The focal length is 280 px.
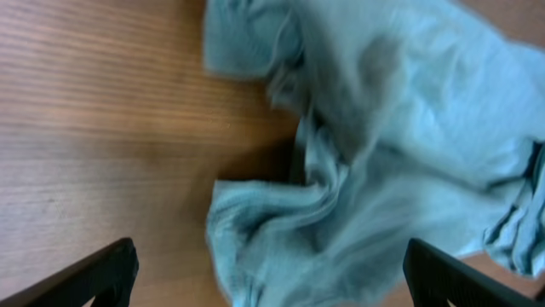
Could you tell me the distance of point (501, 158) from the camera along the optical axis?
20.5cm

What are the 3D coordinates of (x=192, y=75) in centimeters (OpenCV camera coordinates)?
(-3.3, -3.2, 11.2)

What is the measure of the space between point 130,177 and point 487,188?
0.815ft

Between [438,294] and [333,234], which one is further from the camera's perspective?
[333,234]

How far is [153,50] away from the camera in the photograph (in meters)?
0.103

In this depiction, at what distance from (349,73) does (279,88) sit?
0.031 m

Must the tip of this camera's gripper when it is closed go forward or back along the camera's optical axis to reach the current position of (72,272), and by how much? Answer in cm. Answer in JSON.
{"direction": "back", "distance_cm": 2.7}

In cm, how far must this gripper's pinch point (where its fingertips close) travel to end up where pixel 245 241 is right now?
4.4

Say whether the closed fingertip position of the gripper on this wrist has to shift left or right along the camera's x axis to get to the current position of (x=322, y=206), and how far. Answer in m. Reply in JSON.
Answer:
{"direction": "right", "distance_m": 0.025}

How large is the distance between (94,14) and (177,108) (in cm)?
4.2

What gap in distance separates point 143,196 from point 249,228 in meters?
0.052

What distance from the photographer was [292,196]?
0.424 ft

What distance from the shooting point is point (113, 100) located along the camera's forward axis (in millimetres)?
105

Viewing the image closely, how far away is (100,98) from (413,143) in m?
0.158

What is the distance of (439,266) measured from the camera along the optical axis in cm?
7.6

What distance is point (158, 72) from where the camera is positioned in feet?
0.351

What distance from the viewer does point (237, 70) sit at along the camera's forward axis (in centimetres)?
11.7

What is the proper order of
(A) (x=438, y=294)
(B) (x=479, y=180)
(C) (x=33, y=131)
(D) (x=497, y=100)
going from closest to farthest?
1. (A) (x=438, y=294)
2. (C) (x=33, y=131)
3. (D) (x=497, y=100)
4. (B) (x=479, y=180)

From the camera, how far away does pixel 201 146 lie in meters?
0.126

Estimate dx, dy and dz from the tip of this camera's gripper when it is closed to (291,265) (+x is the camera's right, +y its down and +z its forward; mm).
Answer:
(10, 23, 45)

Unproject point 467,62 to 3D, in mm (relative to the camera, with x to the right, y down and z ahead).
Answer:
(103, -48, 144)

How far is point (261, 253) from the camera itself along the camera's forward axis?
135mm

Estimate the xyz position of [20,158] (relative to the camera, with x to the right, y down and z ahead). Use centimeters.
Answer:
(-9.4, 0.1, 10.1)

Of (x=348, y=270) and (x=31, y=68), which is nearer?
(x=31, y=68)

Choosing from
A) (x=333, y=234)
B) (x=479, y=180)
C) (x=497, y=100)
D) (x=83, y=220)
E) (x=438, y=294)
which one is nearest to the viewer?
(x=438, y=294)

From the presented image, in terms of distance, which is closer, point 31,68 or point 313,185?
point 31,68

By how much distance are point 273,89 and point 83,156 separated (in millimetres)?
83
